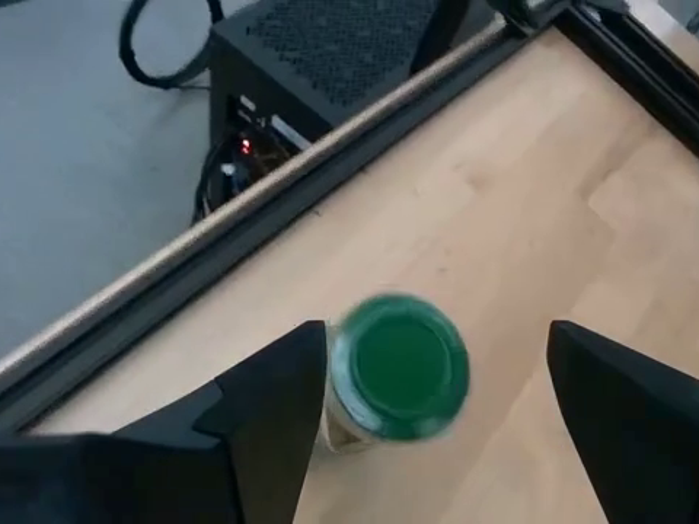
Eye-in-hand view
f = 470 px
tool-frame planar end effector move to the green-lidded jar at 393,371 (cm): left by 1.0, down by 2.0
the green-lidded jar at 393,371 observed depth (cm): 13.6
